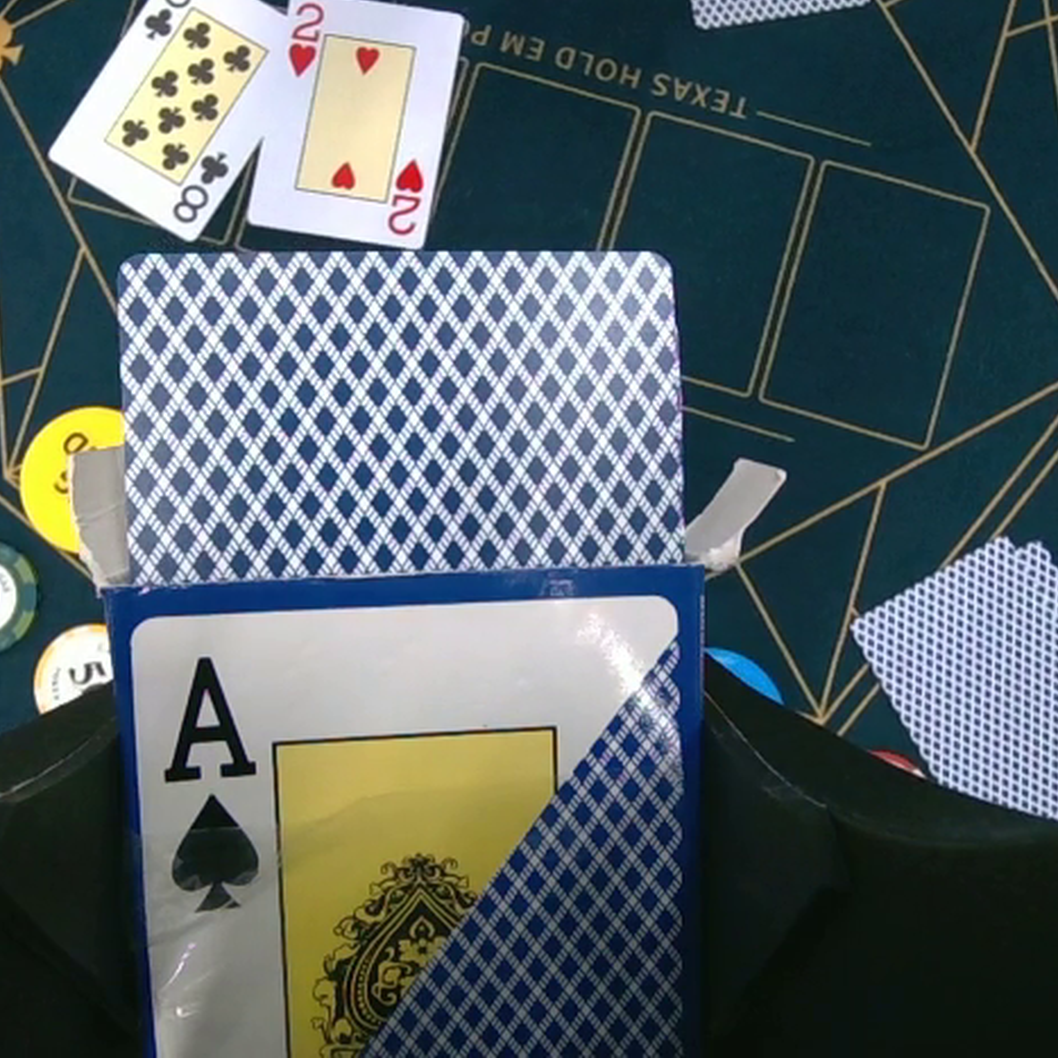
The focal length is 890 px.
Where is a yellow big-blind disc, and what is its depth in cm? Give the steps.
Location: (89, 429)
Opposite edges: (39, 532), (90, 409)
Size in the image = √((90 − 39)² + (532 − 409)²) = 133 px
True size ≈ 4.6 cm
Depth = focal length × true size / size in the image = 890 × 4.6 / 133 = 30.8 cm
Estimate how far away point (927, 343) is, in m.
0.304
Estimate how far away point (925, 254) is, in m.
0.306
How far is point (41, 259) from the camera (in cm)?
31.0
